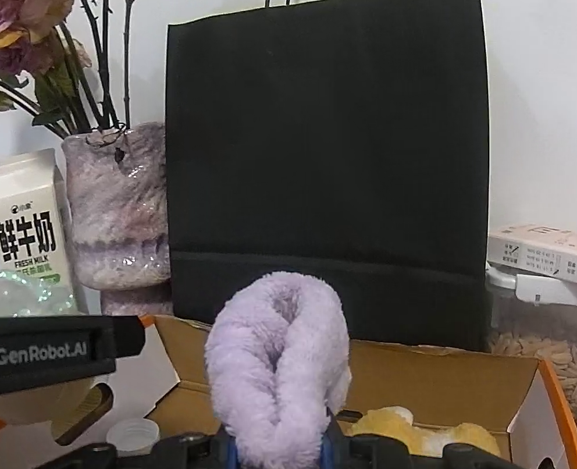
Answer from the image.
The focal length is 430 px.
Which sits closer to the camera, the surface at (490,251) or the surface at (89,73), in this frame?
The surface at (490,251)

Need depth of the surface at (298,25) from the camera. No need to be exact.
29 cm

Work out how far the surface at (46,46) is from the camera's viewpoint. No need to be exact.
29 cm

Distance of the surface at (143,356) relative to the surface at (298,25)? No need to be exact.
29 cm

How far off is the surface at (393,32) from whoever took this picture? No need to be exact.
27 cm

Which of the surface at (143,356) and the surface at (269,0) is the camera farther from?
The surface at (269,0)

